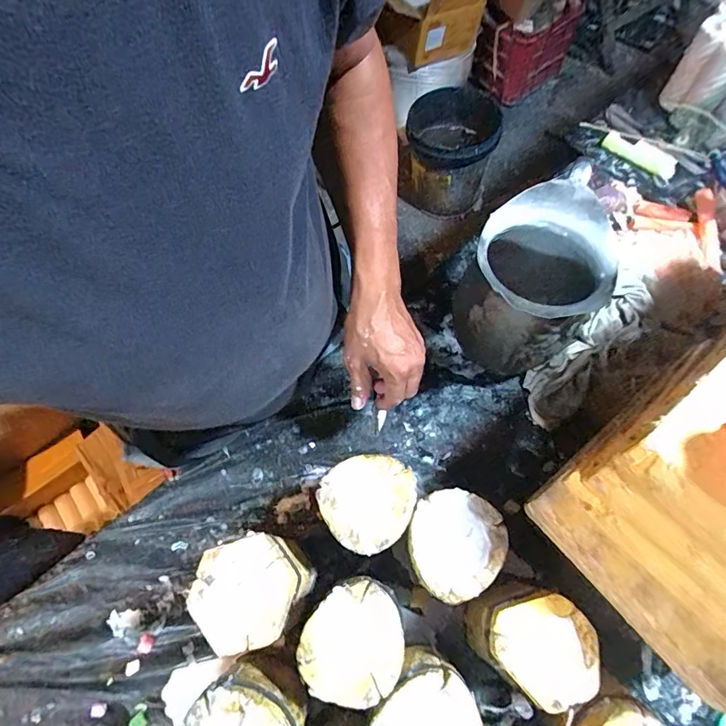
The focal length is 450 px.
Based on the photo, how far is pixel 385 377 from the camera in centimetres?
46.6

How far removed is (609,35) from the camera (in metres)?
1.723

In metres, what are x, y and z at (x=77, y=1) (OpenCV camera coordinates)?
(-0.097, -0.122, 0.154)

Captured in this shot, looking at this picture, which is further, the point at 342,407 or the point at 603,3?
the point at 603,3

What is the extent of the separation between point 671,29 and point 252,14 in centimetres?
220.5

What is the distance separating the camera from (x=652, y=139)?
786mm

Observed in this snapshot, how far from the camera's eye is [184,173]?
0.220m

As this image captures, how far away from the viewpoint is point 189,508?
0.572m

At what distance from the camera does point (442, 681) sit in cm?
37.2

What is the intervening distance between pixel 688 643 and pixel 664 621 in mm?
21

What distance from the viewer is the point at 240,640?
1.283ft

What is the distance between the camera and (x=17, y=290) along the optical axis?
0.205m

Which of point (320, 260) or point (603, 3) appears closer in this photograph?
point (320, 260)

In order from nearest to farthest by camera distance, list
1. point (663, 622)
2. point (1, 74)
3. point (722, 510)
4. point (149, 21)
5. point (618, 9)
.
point (1, 74)
point (149, 21)
point (722, 510)
point (663, 622)
point (618, 9)

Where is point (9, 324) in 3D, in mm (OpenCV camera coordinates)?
(-166, -18, 214)

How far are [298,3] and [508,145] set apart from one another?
1745mm

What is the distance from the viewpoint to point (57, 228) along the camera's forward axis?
0.196 meters

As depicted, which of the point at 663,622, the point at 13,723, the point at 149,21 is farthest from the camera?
the point at 13,723

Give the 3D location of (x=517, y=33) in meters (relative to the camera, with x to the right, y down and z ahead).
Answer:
(0.543, -1.154, 1.595)

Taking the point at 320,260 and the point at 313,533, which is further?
the point at 313,533

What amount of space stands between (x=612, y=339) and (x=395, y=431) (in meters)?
0.289

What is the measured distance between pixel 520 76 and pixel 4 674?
2064 millimetres

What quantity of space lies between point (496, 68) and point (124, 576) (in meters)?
1.927
